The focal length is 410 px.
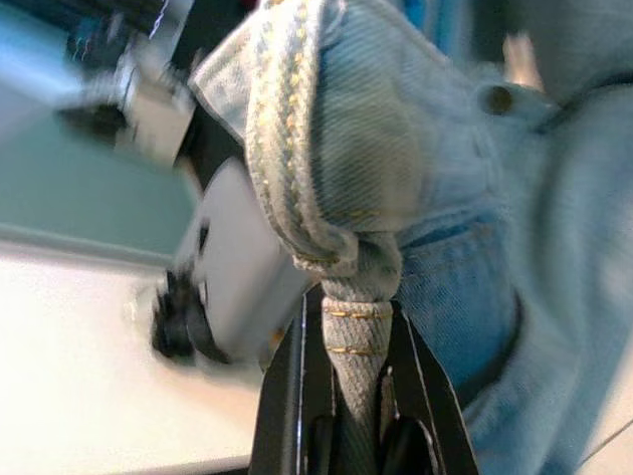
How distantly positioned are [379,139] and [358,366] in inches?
1.56

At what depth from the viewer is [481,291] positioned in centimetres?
12.0

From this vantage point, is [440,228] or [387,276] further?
[440,228]

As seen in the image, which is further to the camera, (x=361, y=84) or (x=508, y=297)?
(x=508, y=297)

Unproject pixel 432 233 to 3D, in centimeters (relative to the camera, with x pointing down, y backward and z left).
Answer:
(-0.1, -10.6, -3.0)

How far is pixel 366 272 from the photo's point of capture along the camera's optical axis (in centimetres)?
7.5

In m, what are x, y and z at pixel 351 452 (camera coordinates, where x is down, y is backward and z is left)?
(0.037, -0.069, -0.006)

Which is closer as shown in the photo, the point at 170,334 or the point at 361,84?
the point at 361,84

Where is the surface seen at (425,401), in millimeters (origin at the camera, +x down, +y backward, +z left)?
(28, -70, -19)

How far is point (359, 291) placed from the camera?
0.247 ft

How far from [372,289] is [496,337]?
70 mm

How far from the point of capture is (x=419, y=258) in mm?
108

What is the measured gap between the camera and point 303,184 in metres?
0.07

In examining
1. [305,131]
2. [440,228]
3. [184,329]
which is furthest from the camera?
[184,329]

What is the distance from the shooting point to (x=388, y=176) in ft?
0.23

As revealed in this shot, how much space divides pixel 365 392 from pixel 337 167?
3.9 cm

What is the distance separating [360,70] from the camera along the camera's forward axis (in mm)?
67

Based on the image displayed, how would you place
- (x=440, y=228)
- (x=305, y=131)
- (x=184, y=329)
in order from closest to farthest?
1. (x=305, y=131)
2. (x=440, y=228)
3. (x=184, y=329)

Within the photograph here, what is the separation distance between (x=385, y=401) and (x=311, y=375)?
0.044ft

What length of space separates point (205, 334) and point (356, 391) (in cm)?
105.4

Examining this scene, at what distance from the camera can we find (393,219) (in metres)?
0.08

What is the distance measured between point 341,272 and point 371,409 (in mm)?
24

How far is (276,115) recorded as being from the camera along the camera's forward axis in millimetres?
65
